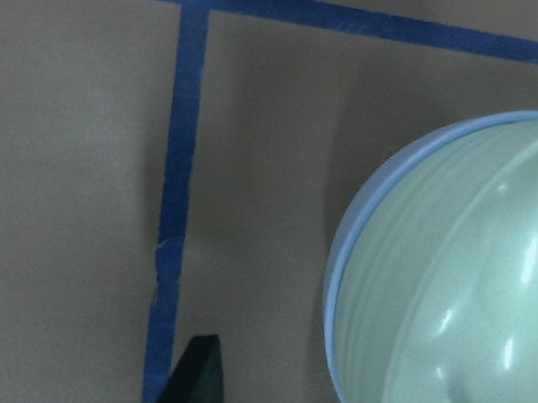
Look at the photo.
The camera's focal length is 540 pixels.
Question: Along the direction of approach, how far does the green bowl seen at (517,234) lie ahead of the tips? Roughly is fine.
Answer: 3 inches

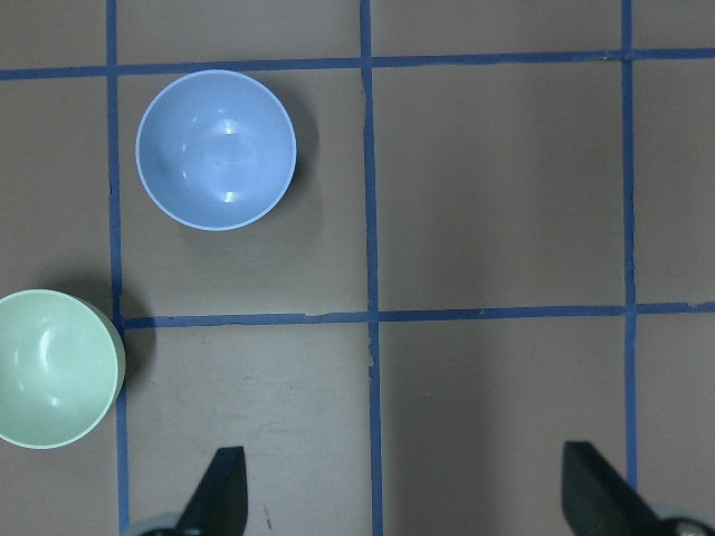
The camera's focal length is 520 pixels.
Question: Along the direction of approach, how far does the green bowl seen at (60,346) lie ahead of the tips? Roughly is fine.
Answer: 13 inches

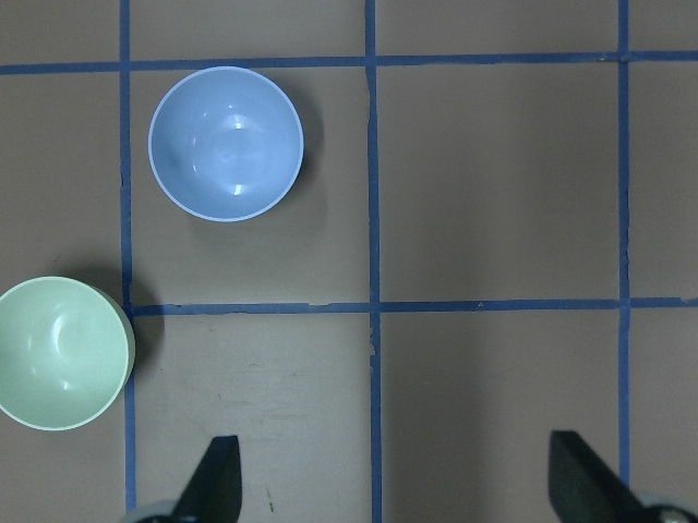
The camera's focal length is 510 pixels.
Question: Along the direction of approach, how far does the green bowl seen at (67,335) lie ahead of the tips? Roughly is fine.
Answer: 13 inches

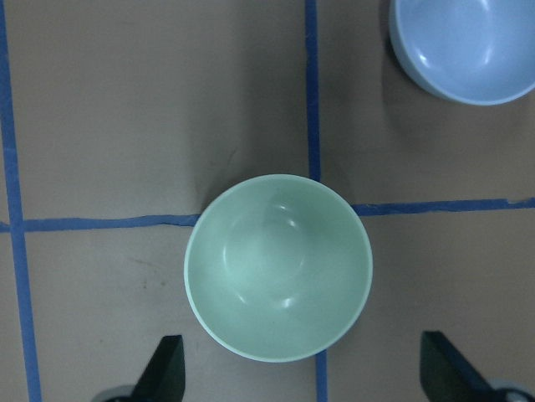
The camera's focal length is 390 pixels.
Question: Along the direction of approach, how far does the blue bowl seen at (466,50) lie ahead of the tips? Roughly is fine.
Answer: 7 inches

